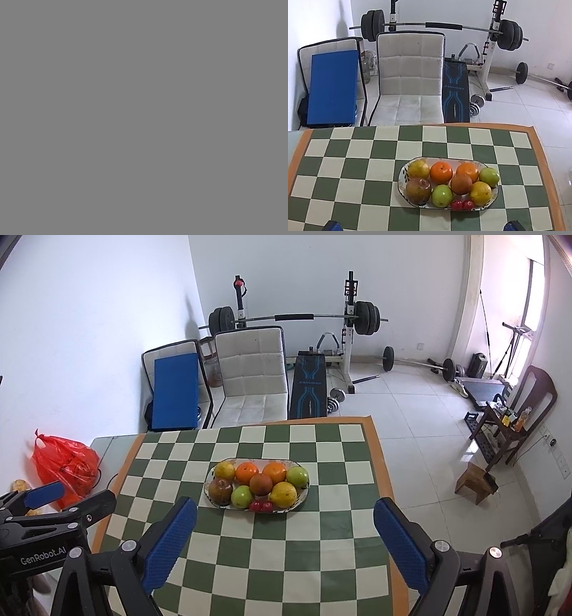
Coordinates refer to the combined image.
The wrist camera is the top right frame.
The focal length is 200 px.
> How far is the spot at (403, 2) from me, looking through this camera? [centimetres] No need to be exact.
Roughly 194 centimetres
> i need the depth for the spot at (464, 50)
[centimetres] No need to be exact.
Roughly 219 centimetres
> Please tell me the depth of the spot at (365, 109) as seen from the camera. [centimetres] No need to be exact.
Roughly 125 centimetres
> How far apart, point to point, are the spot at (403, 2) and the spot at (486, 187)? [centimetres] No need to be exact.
Roughly 208 centimetres
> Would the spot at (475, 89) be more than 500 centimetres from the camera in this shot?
No
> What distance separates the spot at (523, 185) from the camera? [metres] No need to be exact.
Roughly 0.55 metres
